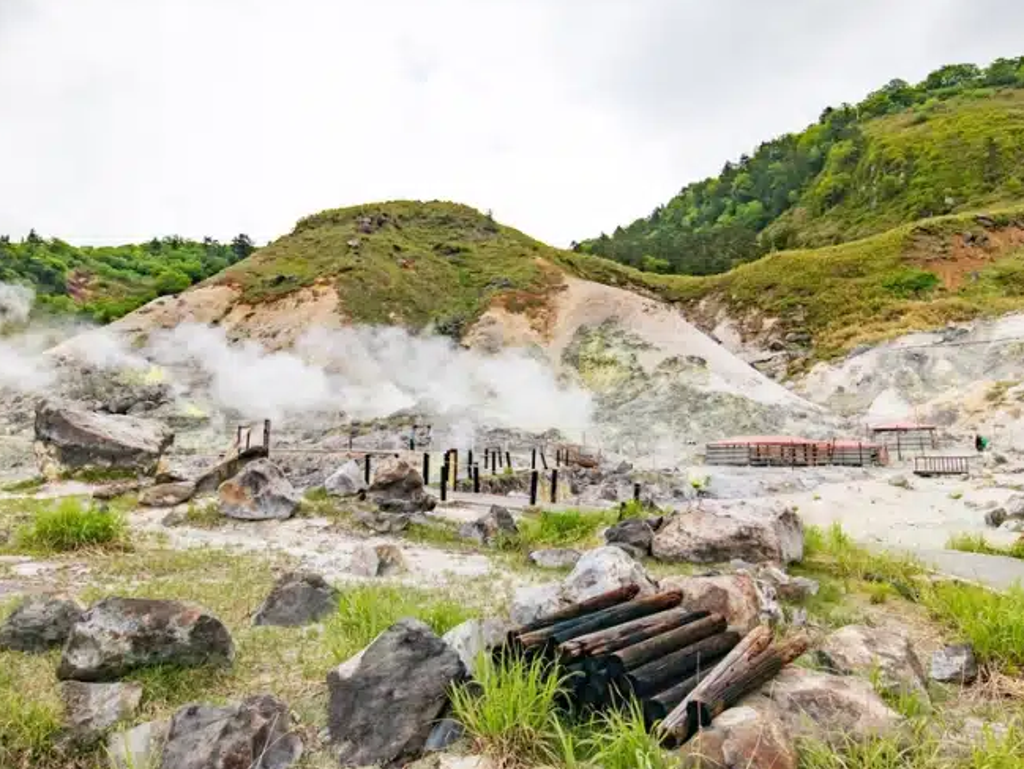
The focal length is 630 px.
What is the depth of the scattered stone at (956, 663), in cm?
467.6
